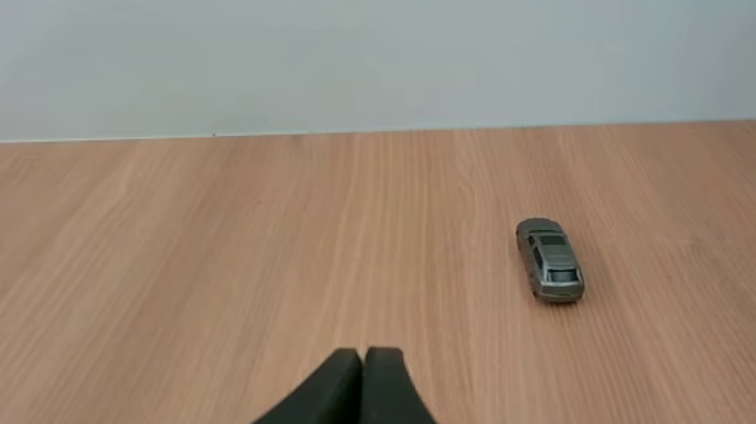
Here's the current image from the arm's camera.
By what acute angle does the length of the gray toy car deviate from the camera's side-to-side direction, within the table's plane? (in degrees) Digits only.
87
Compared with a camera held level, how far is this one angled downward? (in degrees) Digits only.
35
